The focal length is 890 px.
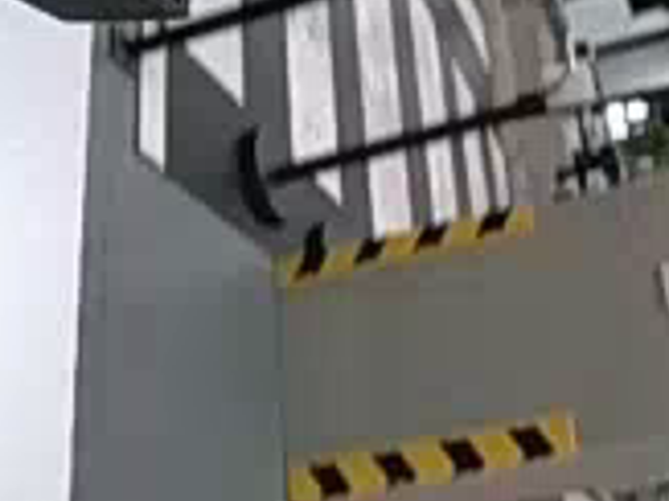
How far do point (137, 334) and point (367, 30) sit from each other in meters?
2.586

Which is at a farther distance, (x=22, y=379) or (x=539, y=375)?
(x=539, y=375)

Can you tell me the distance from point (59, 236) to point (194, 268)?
5.676 ft

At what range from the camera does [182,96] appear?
8.149ft

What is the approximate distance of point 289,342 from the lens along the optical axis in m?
2.640

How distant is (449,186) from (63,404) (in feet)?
15.590

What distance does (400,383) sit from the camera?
2442 mm

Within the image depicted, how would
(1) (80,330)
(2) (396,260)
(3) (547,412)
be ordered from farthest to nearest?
(2) (396,260) → (3) (547,412) → (1) (80,330)

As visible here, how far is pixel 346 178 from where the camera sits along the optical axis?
11.694 ft

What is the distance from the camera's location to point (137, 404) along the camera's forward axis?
6.491 ft

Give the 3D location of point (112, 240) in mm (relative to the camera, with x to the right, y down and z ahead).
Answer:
(-459, -21, 2041)

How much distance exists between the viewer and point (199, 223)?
2.407 metres

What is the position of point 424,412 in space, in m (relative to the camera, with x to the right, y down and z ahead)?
(0.245, 0.434, 2.379)

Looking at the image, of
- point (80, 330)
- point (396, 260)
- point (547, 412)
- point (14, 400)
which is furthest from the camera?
point (396, 260)

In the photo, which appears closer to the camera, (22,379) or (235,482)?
(22,379)

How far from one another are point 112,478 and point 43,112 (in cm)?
136.1

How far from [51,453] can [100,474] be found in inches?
52.69

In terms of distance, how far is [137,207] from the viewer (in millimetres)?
2160

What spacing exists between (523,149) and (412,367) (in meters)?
6.083

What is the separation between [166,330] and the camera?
2.141m

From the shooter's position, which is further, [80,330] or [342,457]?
[342,457]

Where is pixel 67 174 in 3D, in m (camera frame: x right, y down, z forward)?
(-0.169, -0.049, 0.627)

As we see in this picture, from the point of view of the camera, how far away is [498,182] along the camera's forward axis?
682.7cm
